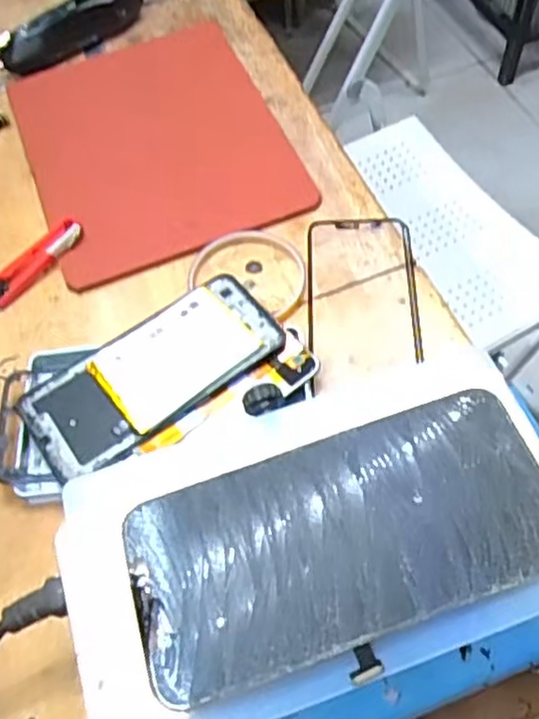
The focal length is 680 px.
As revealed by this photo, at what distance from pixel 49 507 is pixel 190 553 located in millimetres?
189

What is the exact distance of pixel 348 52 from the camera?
1.680 meters

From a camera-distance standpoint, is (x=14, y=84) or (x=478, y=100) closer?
(x=14, y=84)

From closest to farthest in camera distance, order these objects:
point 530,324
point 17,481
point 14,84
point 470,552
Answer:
point 470,552
point 17,481
point 14,84
point 530,324

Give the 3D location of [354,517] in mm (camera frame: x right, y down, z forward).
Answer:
(32, 59, 256)

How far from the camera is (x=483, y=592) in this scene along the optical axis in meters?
0.239

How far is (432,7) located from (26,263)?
149.7 cm

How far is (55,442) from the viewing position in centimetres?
40.6

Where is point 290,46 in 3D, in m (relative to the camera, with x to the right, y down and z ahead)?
(0.052, -0.787, 1.687)

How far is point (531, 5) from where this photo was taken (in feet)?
4.349

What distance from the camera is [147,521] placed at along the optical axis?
261 mm

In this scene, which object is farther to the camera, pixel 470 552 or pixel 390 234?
pixel 390 234

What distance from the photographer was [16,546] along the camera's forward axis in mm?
400

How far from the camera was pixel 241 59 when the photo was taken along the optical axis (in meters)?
0.604

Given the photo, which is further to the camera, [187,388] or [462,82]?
[462,82]

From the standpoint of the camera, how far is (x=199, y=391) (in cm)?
41.6

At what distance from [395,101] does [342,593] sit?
144.0 cm

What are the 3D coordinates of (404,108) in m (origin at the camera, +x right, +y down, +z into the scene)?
(0.303, -0.560, 1.495)

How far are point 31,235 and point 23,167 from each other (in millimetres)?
72

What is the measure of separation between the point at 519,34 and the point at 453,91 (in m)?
0.176

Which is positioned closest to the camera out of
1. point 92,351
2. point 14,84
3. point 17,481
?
point 17,481

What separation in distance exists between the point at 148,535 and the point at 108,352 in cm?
19.4

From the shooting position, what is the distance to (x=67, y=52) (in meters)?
0.604
